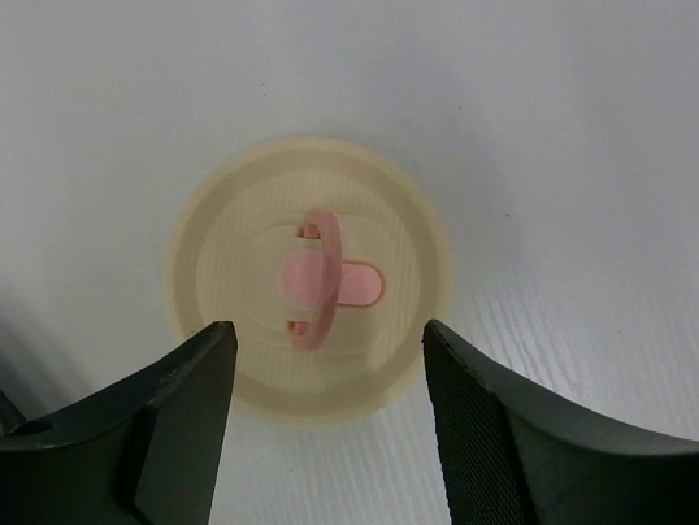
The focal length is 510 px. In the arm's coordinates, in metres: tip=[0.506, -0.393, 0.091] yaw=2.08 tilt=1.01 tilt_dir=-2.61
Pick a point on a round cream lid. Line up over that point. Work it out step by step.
Round cream lid: pixel (225, 255)
Going straight down, the gripper lands at: (330, 334)
Error right in the picture ≈ -0.043 m
Error up in the picture ≈ 0.032 m
Picture right, in the arm's axes = (cos(yaw), sin(yaw)) = (cos(2.08), sin(2.08)) = (-0.487, 0.873)
Picture up, in the arm's axes = (-sin(yaw), cos(yaw)) = (-0.873, -0.487)
Move = error right × picture right + error up × picture up = -0.043 × (-0.487, 0.873) + 0.032 × (-0.873, -0.487) = (-0.007, -0.053) m
New position = tip + move = (0.506, -0.393) + (-0.007, -0.053) = (0.499, -0.446) m
Distance to move = √((-0.007)² + (-0.053)²) = 0.053 m
Lined up already (within 0.02 m)? 0.053 ≥ 0.02, so no
